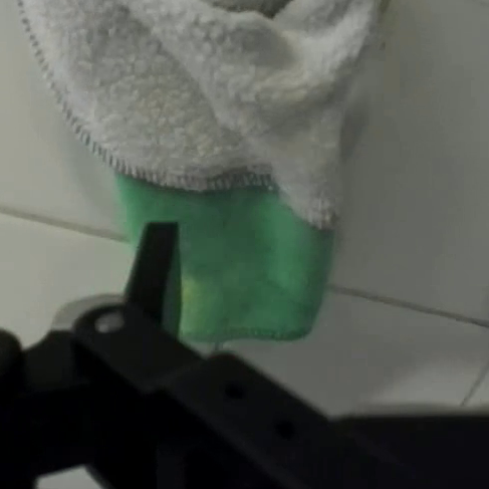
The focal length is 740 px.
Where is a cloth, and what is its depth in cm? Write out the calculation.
Pixel: (201, 67)
Edges: (18, 3), (356, 70)
Apparent size = √((356 − 18)² + (70 − 3)²) = 345 px
True size ≈ 8.7 cm
Depth = focal length × true size / apparent size = 740 × 8.7 / 345 = 18.7 cm
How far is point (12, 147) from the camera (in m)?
0.21
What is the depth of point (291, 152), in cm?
19.9
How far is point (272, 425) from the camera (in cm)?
8.5
